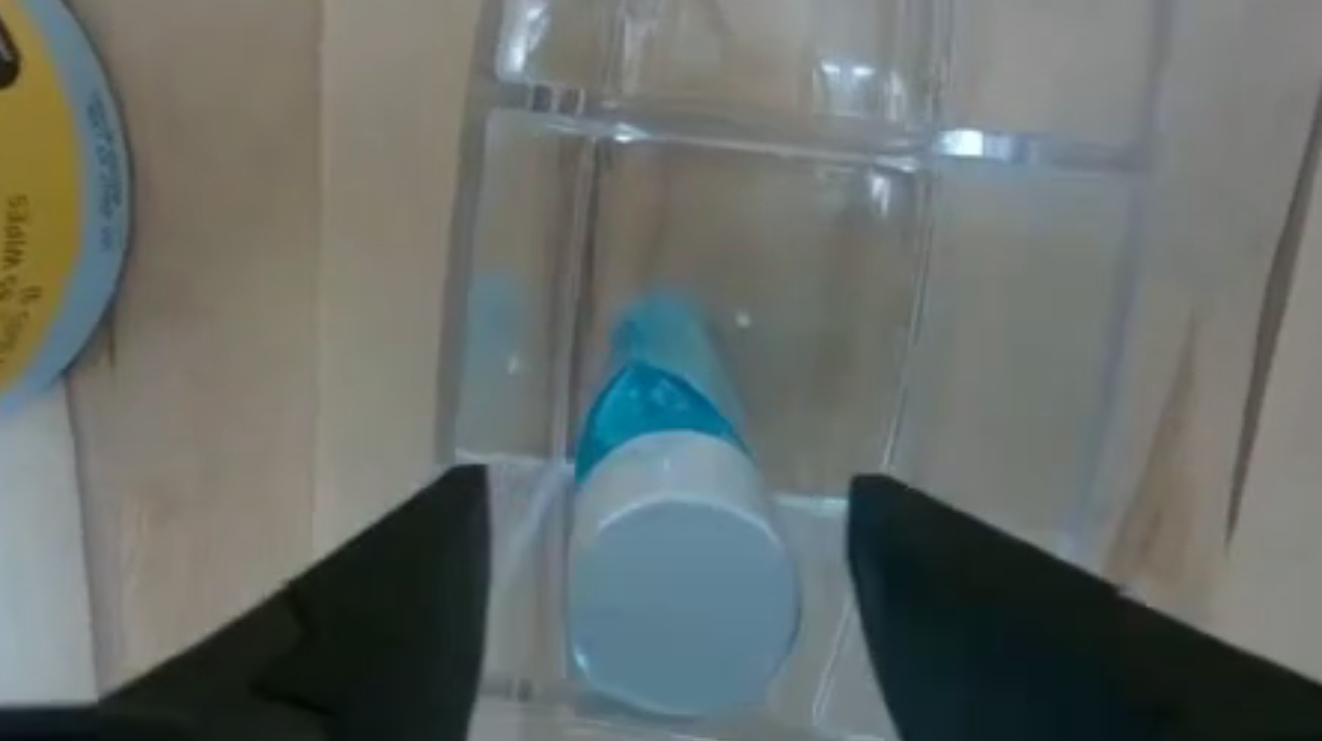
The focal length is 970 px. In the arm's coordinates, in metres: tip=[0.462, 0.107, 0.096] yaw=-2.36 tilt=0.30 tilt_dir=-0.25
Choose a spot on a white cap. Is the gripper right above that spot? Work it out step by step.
White cap: pixel (671, 540)
Spot straight below the gripper: (671, 510)
Error right in the picture ≈ 0.001 m
Error up in the picture ≈ 0.004 m
Picture right, in the arm's axes = (cos(yaw), sin(yaw)) = (cos(-2.36), sin(-2.36)) = (-0.710, -0.704)
Picture up, in the arm's axes = (-sin(yaw), cos(yaw)) = (0.704, -0.710)
Move = error right × picture right + error up × picture up = 0.001 × (-0.710, -0.704) + 0.004 × (0.704, -0.710) = (0.002, -0.004) m
Target = tip + move = (0.462, 0.107) + (0.002, -0.004) = (0.464, 0.103) m
Distance to move = √(0.002² + (-0.004)²) = 0.004 m
Lined up (within 0.02 m)? 0.004 < 0.02, so yes
